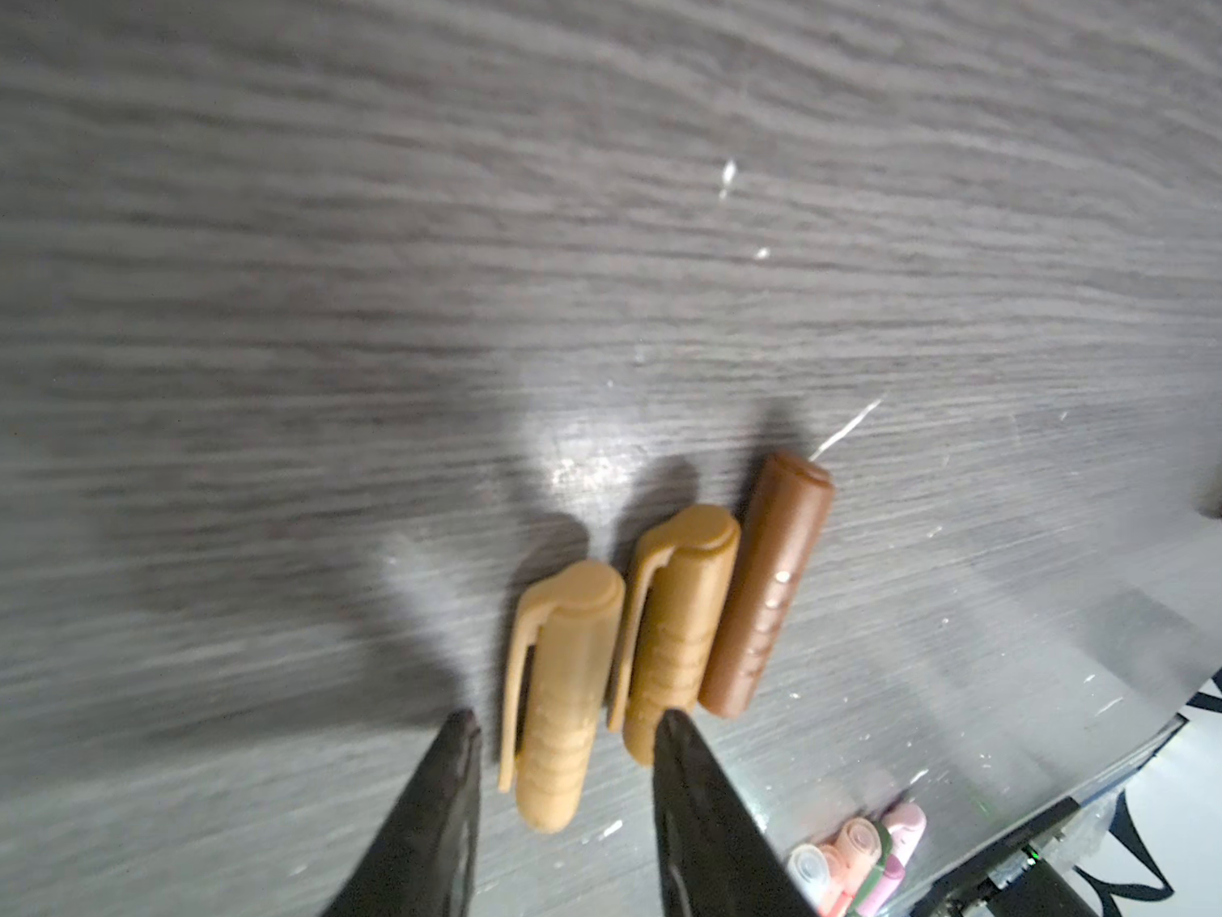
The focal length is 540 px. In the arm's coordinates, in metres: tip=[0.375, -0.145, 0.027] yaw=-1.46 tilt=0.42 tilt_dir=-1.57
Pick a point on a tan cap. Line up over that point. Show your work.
Tan cap: at (562, 694)
Spot straight below the gripper: (557, 746)
Error right in the image ≈ 0.001 m
Error up in the image ≈ 0.012 m
Image right, in the arm's axes = (cos(yaw), sin(yaw)) = (cos(-1.46), sin(-1.46)) = (0.111, -0.994)
Image up, in the arm's axes = (-sin(yaw), cos(yaw)) = (0.994, 0.111)
Move = error right × image right + error up × image up = 0.001 × (0.111, -0.994) + 0.012 × (0.994, 0.111) = (0.012, 0.000) m
New position = tip + move = (0.375, -0.145) + (0.012, 0.000) = (0.387, -0.145) m
Length of the move = √(0.012² + 0.000²) = 0.012 m
Already lined up (within 0.02 m)? 0.012 < 0.02, so yes
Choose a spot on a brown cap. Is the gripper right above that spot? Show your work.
Brown cap: at (768, 585)
Spot straight below the gripper: (557, 746)
Error right in the image ≈ 0.042 m
Error up in the image ≈ 0.021 m
Image right, in the arm's axes = (cos(yaw), sin(yaw)) = (cos(-1.46), sin(-1.46)) = (0.111, -0.994)
Image up, in the arm's axes = (-sin(yaw), cos(yaw)) = (0.994, 0.111)
Move = error right × image right + error up × image up = 0.042 × (0.111, -0.994) + 0.021 × (0.994, 0.111) = (0.026, -0.039) m
New position = tip + move = (0.375, -0.145) + (0.026, -0.039) = (0.401, -0.184) m
Length of the move = √(0.026² + (-0.039)²) = 0.047 m
Lined up (within 0.02 m)? 0.047 ≥ 0.02, so no
